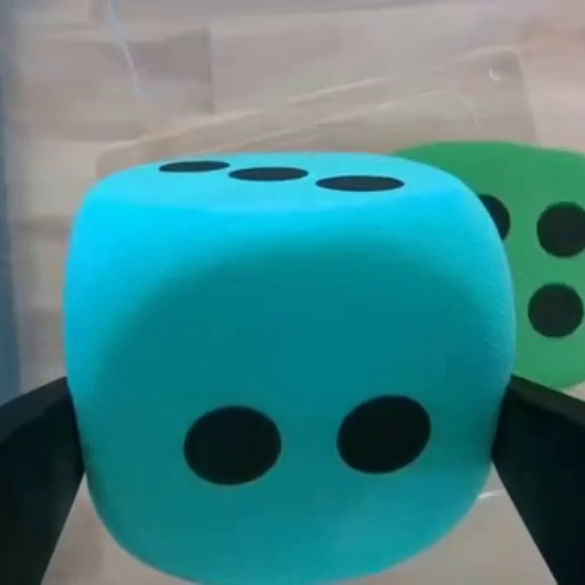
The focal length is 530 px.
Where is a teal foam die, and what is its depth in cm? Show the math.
Location: (277, 332)
Edge pixels: (67, 368), (511, 368)
Apparent size = 511 - 67 = 444 px
True size ~ 7.4 cm
Distance from the camera = focal length * true size / apparent size = 530 * 7.4 / 444 = 8.8 cm
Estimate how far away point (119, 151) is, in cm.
24.8
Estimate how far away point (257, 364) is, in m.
0.082
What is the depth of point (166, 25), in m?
0.244
